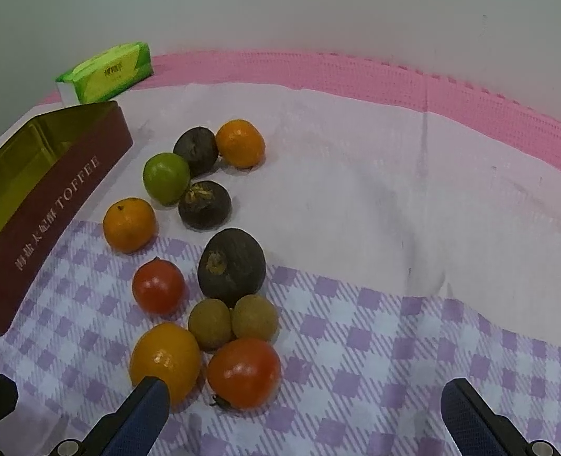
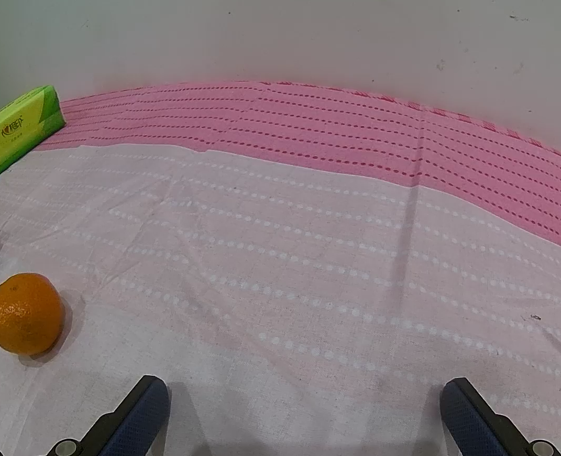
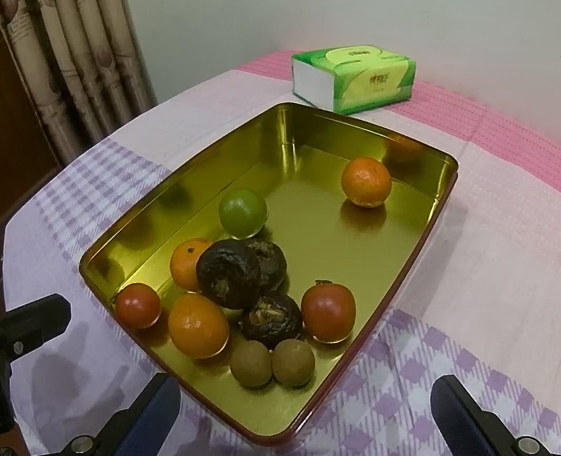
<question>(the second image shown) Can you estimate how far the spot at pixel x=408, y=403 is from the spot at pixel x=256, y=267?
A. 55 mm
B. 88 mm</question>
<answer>B</answer>
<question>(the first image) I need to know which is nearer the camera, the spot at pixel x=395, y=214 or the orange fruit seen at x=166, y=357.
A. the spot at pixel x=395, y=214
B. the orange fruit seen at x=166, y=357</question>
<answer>B</answer>
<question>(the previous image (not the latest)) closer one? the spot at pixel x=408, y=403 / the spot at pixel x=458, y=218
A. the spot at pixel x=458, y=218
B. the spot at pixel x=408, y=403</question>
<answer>B</answer>
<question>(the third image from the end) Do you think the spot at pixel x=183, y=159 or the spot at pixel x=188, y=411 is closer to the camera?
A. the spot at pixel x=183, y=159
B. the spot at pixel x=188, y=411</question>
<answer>B</answer>
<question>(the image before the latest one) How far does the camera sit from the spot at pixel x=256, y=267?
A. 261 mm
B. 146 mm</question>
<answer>B</answer>
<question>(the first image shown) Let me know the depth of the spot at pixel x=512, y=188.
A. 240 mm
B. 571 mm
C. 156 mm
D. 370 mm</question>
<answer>A</answer>
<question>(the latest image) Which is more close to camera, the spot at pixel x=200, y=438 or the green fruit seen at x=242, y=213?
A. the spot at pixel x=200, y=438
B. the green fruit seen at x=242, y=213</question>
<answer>A</answer>
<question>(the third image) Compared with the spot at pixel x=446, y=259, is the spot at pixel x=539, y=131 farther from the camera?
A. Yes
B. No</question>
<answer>A</answer>
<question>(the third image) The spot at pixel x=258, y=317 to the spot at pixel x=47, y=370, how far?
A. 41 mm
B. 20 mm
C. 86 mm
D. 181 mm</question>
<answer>D</answer>
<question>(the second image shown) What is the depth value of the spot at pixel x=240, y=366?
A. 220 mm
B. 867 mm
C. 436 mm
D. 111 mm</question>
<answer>D</answer>
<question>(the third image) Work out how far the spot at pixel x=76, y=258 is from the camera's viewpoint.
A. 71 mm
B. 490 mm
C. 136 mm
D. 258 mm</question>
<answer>D</answer>
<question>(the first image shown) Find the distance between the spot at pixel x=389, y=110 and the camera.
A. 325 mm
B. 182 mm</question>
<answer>A</answer>
